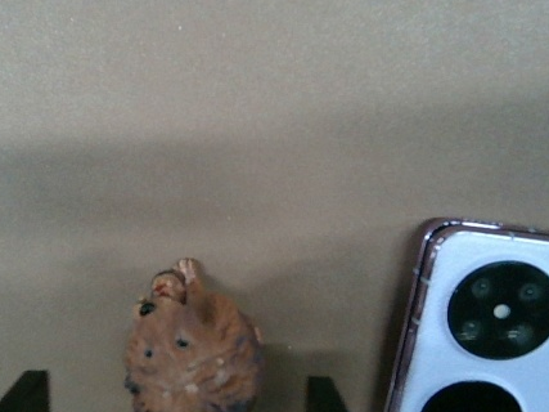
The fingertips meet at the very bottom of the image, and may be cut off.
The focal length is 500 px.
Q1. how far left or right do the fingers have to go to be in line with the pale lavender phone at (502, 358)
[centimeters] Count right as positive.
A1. 9.7

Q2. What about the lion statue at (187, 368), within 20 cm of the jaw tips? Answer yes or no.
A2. Yes

